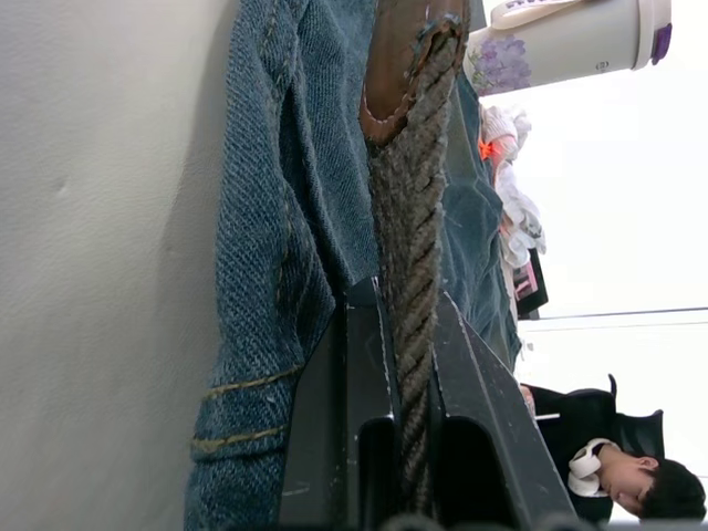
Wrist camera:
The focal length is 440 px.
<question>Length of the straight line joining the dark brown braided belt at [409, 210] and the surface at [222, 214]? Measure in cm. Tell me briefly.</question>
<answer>roughly 3.8 centimetres</answer>
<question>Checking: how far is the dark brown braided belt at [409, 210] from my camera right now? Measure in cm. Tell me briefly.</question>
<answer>About 6.1 centimetres from the camera.</answer>
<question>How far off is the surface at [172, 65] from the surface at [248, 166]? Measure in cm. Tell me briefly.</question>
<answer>About 2.6 centimetres, straight-line.</answer>
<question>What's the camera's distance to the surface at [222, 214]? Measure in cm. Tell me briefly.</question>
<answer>The camera is 8.1 centimetres from the surface at [222, 214].</answer>
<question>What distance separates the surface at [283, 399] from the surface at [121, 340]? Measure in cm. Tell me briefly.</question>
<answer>That's roughly 2.9 centimetres.</answer>
